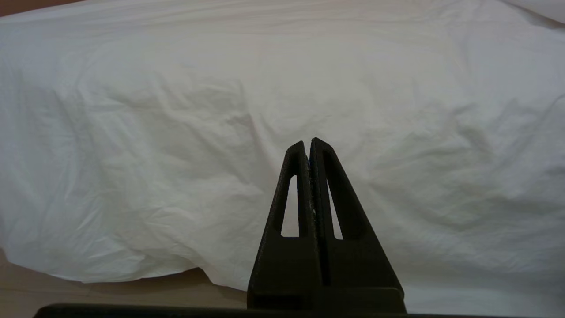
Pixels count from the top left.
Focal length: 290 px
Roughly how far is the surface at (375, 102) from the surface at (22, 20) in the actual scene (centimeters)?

Approx. 77.8 centimeters.

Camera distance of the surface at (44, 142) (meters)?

Approx. 0.485 meters.

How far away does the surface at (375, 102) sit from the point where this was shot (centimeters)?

Approx. 41.5 centimeters.

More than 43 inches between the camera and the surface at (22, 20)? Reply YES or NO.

NO.

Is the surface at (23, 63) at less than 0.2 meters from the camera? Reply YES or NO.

NO.

